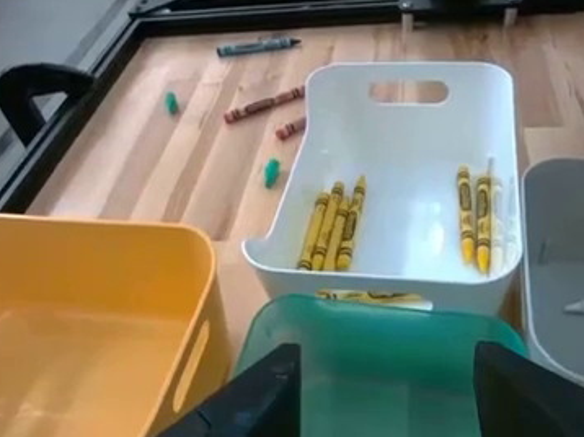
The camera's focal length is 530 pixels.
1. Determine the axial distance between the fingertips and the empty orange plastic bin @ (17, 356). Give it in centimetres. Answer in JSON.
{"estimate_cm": 20.1}
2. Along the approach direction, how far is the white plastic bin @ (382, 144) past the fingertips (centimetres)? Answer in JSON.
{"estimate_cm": 31.9}
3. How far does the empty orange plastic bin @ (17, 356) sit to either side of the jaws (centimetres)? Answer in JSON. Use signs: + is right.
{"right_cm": -22.0}
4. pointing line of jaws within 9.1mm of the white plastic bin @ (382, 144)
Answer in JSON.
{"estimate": false}
